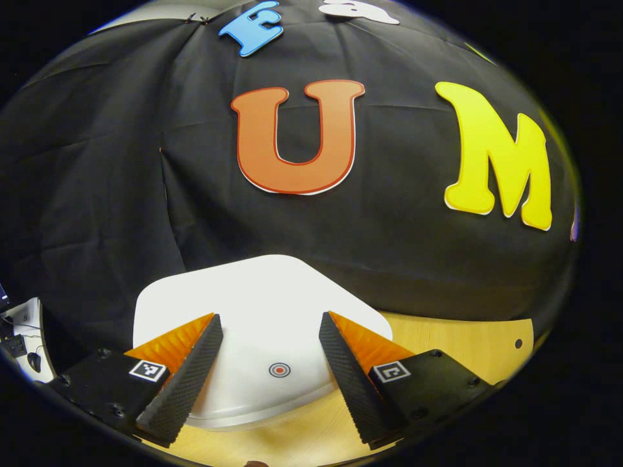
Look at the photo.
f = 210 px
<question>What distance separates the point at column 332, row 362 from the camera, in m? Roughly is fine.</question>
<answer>Estimated at 0.11 m.</answer>
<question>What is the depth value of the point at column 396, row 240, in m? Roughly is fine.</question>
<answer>Around 0.37 m.</answer>
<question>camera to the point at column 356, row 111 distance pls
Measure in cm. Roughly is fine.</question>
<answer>The camera is 32 cm from the point at column 356, row 111.</answer>
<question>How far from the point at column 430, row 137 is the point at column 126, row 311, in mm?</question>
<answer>Roughly 968 mm in a straight line.</answer>
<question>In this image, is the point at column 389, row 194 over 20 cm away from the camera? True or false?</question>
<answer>True</answer>
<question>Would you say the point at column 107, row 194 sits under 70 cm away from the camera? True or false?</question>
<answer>True</answer>
